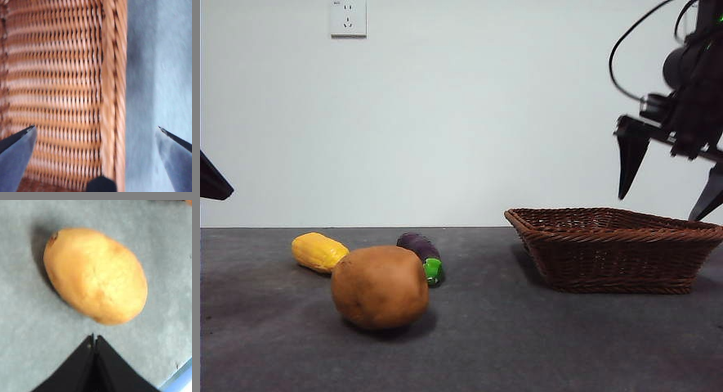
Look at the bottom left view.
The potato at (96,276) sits 0.221 meters from the camera.
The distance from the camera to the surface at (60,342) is 0.254 meters.
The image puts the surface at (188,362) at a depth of 0.443 meters.
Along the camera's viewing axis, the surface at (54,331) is 0.250 meters out.
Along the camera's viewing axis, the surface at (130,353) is 0.325 meters out.
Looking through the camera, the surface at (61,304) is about 0.259 meters away.
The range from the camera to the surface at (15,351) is 0.221 meters.
